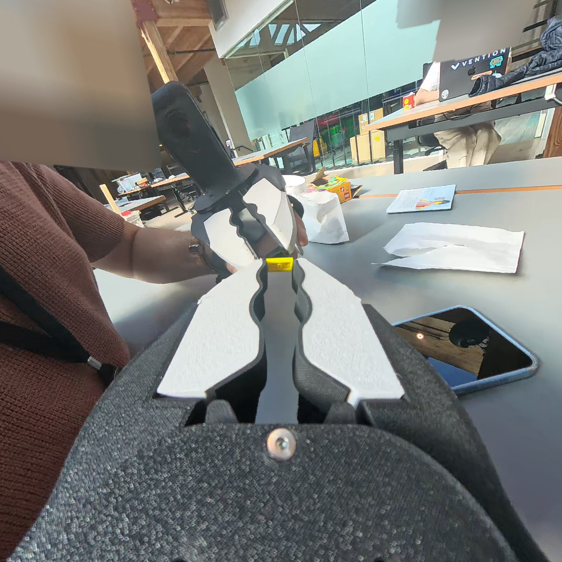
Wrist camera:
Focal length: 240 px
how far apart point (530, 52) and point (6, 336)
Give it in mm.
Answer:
7703 mm
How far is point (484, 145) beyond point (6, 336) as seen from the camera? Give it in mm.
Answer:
1478 mm
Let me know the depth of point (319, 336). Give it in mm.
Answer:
80 mm
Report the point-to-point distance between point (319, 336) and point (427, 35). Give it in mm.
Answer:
4264 mm
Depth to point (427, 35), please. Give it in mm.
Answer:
2741 mm
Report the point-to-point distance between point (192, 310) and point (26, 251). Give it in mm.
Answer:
246 mm
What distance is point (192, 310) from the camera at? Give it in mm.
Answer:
90 mm
